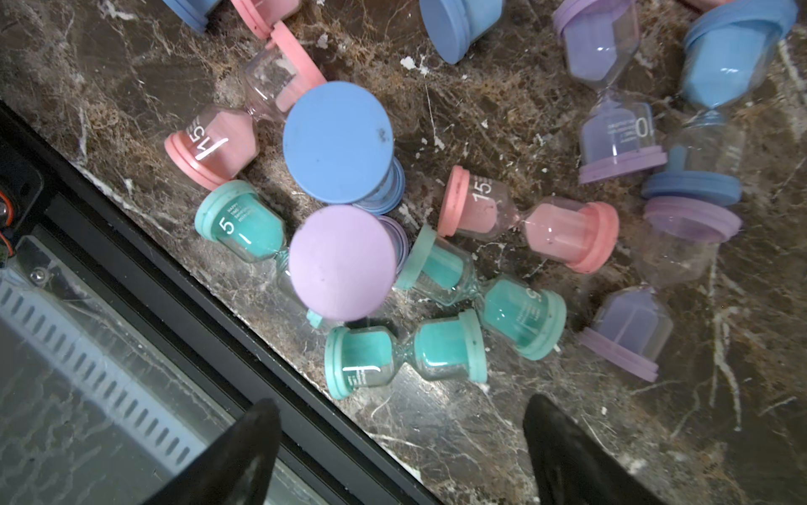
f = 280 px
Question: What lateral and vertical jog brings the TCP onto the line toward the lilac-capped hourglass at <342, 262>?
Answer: left by 2.4cm and up by 3.5cm

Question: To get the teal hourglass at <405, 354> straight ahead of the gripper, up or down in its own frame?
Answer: down

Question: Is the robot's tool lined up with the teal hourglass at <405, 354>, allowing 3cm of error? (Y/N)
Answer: N

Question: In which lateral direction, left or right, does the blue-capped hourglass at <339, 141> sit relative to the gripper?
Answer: left

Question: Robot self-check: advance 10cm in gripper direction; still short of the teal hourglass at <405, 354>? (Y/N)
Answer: N

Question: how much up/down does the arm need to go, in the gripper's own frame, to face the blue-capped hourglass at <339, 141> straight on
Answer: up by 7.4cm

